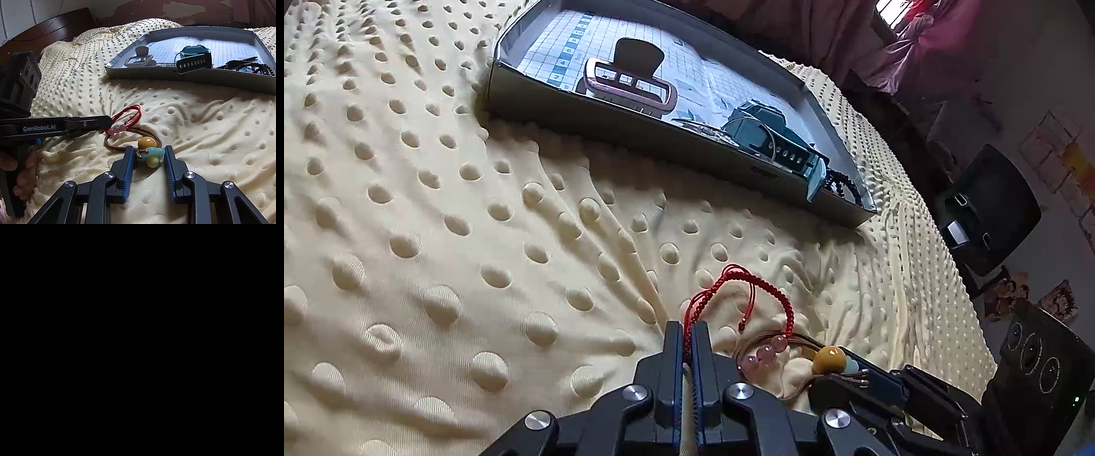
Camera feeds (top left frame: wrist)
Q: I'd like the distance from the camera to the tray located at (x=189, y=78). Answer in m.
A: Close to 0.189 m.
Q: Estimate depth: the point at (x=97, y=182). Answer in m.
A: About 0.070 m.
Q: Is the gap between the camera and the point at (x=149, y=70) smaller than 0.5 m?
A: Yep.
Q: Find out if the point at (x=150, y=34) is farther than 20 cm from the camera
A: Yep.
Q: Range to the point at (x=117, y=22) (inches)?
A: It's roughly 48.3 in from the lens.
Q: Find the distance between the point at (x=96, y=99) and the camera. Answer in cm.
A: Maybe 22.8 cm.
